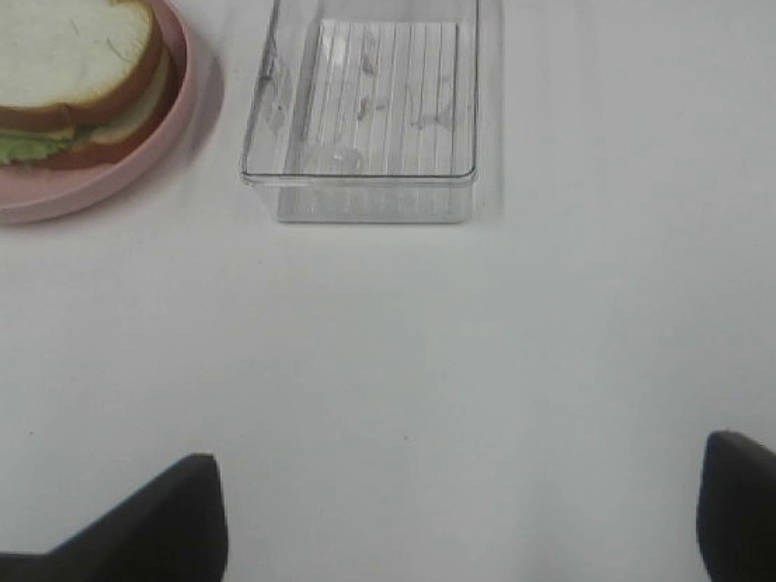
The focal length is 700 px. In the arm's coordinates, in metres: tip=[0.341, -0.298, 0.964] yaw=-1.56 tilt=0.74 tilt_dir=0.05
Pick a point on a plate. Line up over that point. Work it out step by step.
Plate: pixel (35, 195)
Going straight down, the gripper lands at: (453, 555)
Error right in the image ~ -0.251 m
Error up in the image ~ 0.208 m
Image right, in the arm's axes = (cos(yaw), sin(yaw)) = (cos(-1.56), sin(-1.56)) = (0.011, -1.000)
Image up, in the arm's axes = (-sin(yaw), cos(yaw)) = (1.000, 0.011)
Move = error right * image right + error up * image up = -0.251 * (0.011, -1.000) + 0.208 * (1.000, 0.011) = (0.205, 0.253) m
Target = tip + move = (0.341, -0.298) + (0.205, 0.253) = (0.546, -0.045) m
Length of the move = sqrt(0.205**2 + 0.253**2) = 0.326 m
Lined up before moving (within 0.02 m)? 0.326 >= 0.02, so no
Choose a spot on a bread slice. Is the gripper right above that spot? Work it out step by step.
Bread slice: pixel (107, 143)
Going straight down, the gripper lands at: (453, 555)
Error right in the image ~ -0.205 m
Error up in the image ~ 0.234 m
Image right, in the arm's axes = (cos(yaw), sin(yaw)) = (cos(-1.56), sin(-1.56)) = (0.011, -1.000)
Image up, in the arm's axes = (-sin(yaw), cos(yaw)) = (1.000, 0.011)
Move = error right * image right + error up * image up = -0.205 * (0.011, -1.000) + 0.234 * (1.000, 0.011) = (0.232, 0.208) m
Target = tip + move = (0.341, -0.298) + (0.232, 0.208) = (0.573, -0.090) m
Length of the move = sqrt(0.232**2 + 0.208**2) = 0.312 m
Lined up (within 0.02 m)? 0.312 >= 0.02, so no
